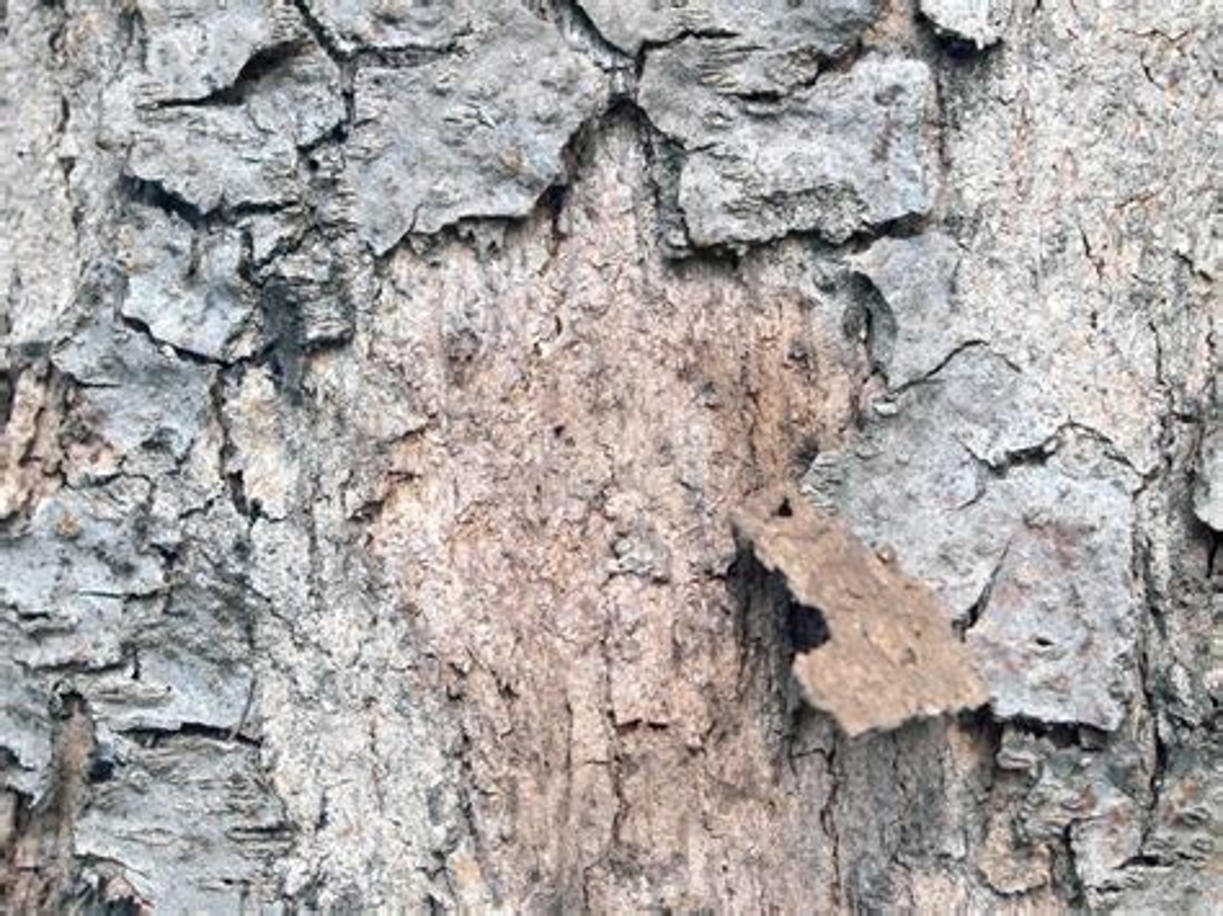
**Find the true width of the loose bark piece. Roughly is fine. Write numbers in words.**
three centimetres

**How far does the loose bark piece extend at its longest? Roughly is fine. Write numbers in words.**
five centimetres

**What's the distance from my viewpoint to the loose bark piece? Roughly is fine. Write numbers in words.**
forty-two centimetres

